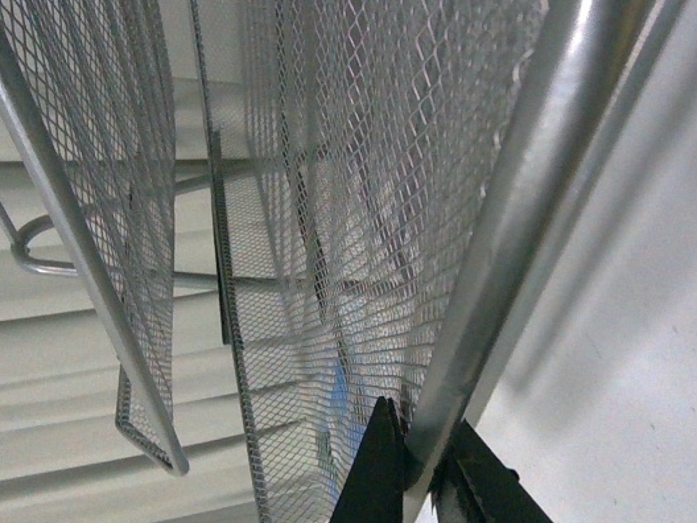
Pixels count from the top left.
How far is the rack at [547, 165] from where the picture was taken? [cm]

Roughly 6 cm from the viewpoint.

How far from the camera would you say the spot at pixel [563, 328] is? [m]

Its depth is about 0.20 m.

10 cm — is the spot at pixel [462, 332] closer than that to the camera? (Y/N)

Y

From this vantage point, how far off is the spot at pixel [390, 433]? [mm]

Somewhere near 82 mm.

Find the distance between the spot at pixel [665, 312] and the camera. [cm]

15 cm, roughly.

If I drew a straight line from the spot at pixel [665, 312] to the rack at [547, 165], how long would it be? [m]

Around 0.12 m, point to point.

